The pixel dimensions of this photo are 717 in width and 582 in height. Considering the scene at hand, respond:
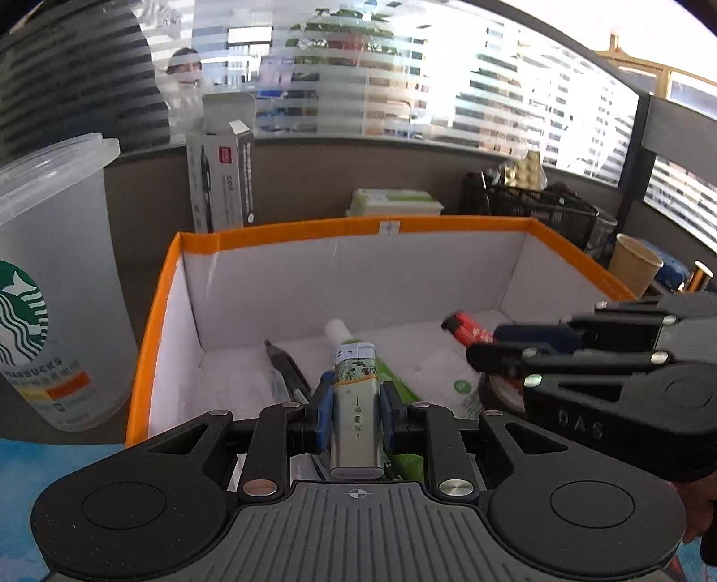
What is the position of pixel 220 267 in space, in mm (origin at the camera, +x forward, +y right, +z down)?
(198, -88, -26)

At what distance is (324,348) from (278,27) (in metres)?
0.32

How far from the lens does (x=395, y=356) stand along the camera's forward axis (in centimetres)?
25.9

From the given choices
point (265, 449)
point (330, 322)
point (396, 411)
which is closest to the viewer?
point (265, 449)

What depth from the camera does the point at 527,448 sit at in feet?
0.25

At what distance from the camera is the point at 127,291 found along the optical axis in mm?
299

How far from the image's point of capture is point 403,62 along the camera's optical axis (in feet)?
0.97

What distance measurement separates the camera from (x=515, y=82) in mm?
327

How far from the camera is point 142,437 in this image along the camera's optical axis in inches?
3.44

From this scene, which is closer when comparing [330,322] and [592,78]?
[330,322]

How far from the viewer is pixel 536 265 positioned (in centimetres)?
26.5

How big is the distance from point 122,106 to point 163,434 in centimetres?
36.3

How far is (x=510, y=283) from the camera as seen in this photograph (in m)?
0.30

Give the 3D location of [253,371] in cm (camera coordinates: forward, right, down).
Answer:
(23.2, -7.7, 4.5)

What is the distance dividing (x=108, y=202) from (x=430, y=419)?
40.2 centimetres

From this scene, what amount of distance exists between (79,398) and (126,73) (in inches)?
12.62

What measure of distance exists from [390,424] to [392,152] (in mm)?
336

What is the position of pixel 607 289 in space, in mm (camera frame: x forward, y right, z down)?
(199, 184, -15)

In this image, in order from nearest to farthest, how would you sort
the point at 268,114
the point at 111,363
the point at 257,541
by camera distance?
the point at 257,541
the point at 111,363
the point at 268,114

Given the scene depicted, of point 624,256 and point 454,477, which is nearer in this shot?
point 454,477

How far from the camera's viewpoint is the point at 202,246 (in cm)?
18.6

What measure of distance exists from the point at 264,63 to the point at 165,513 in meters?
0.37

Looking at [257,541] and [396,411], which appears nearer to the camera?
[257,541]
